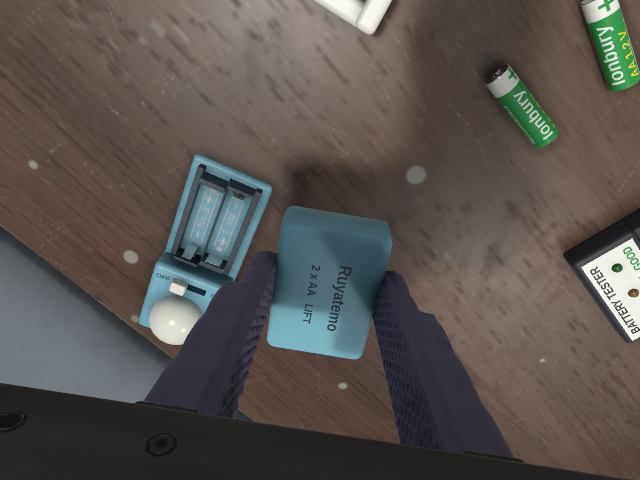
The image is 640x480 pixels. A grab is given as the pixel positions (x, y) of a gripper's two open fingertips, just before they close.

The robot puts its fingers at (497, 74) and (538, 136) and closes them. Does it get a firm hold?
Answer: No

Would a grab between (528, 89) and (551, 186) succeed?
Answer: No

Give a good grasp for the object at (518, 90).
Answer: [[490, 129], [548, 81]]

